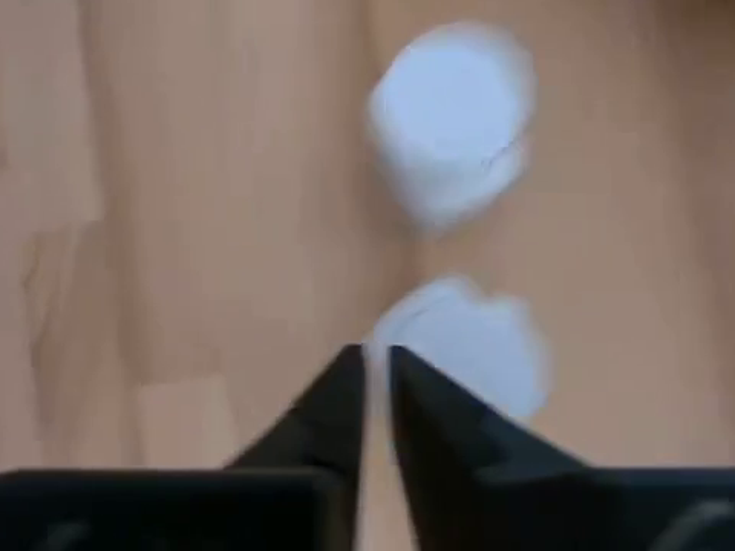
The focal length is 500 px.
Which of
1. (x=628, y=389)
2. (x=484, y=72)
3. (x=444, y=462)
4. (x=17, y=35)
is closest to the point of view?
(x=444, y=462)

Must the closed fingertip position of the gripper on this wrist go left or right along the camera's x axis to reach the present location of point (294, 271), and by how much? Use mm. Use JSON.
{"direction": "left", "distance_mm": 35}

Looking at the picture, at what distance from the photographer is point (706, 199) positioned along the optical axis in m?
0.212

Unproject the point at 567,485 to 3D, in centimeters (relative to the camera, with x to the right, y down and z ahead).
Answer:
(1.5, 1.6, 3.9)

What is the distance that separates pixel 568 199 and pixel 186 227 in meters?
0.168

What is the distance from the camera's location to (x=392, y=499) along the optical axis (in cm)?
21.1

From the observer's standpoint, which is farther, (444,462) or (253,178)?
(253,178)

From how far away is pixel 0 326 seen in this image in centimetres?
22.4

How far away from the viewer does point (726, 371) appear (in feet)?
0.680

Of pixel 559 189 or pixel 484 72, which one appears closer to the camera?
pixel 484 72

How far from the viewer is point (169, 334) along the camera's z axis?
22.0cm

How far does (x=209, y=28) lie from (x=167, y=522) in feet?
0.795

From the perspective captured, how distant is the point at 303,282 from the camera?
0.715 feet

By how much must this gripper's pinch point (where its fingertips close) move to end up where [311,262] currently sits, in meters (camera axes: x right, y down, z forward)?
(-0.028, -0.025, 0.109)

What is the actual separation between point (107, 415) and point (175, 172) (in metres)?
0.116

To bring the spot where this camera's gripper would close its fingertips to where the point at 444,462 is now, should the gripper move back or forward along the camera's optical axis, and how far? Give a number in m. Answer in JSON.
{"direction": "back", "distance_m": 0.044}

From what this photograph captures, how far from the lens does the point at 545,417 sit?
21.0 cm

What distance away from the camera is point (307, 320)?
217 mm

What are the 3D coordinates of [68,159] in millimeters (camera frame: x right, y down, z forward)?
(-144, -55, 228)

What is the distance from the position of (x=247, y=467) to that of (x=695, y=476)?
46 millimetres

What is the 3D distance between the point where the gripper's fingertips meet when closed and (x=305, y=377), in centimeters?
11.3

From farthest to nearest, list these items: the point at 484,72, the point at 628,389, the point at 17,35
the point at 17,35
the point at 628,389
the point at 484,72

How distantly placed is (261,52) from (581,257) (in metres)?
0.168

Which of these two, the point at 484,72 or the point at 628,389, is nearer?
the point at 484,72

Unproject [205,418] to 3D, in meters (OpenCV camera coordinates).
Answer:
(-0.072, 0.064, 0.217)

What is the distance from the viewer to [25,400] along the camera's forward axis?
0.221 m

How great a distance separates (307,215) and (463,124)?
0.330 feet
